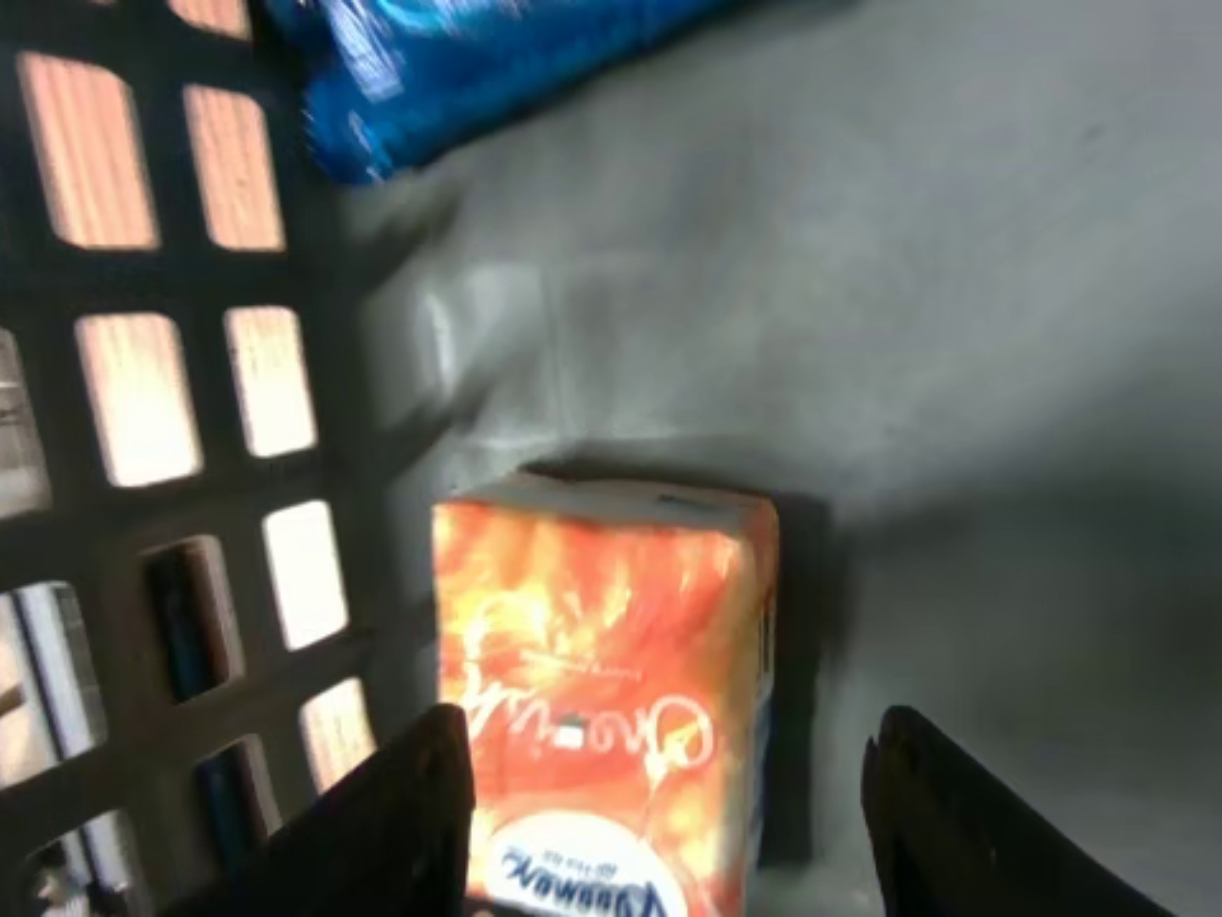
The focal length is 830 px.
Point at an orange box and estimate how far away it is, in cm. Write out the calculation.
Location: (602, 576)
Endpoints: (441, 691), (767, 705)
Span in pixels = √((767 − 441)² + (705 − 691)²) = 326 px
Real span ≈ 5.3 cm
Distance = focal length × real span ÷ span in pixels = 830 × 5.3 ÷ 326 = 13.5 cm
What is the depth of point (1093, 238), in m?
0.12
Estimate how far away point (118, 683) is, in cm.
12.0
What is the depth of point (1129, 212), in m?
0.11
